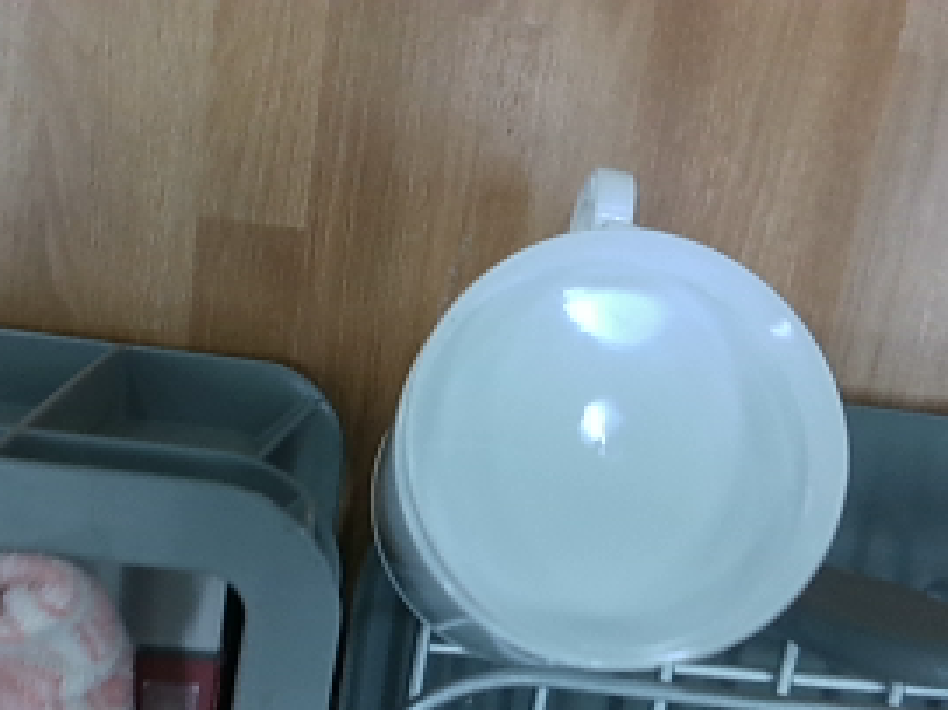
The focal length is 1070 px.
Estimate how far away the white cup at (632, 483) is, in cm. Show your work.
Actual size ≈ 6.5 cm
Opposite edges: (439, 322), (783, 609)
Size in pixels = √((783 − 439)² + (609 − 322)²) = 448 px
Depth = focal length × actual size / size in pixels = 1070 × 6.5 / 448 = 15.5 cm
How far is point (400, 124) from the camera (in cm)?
27.4
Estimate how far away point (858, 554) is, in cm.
29.6
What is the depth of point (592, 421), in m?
0.16
